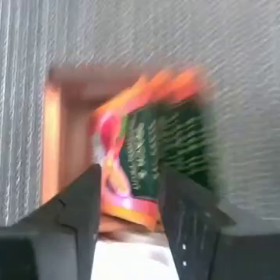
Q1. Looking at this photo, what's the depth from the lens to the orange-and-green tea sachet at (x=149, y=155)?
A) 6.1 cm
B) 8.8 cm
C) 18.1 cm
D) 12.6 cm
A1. D) 12.6 cm

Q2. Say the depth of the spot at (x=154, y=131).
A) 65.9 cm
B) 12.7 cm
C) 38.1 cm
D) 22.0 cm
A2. B) 12.7 cm

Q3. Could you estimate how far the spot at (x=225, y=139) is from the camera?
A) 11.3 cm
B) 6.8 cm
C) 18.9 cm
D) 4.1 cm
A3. C) 18.9 cm

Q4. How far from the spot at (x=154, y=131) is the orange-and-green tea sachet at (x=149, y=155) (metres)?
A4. 0.012 m

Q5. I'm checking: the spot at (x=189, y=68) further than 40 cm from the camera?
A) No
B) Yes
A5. A) No

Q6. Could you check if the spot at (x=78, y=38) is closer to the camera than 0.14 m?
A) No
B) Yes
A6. A) No

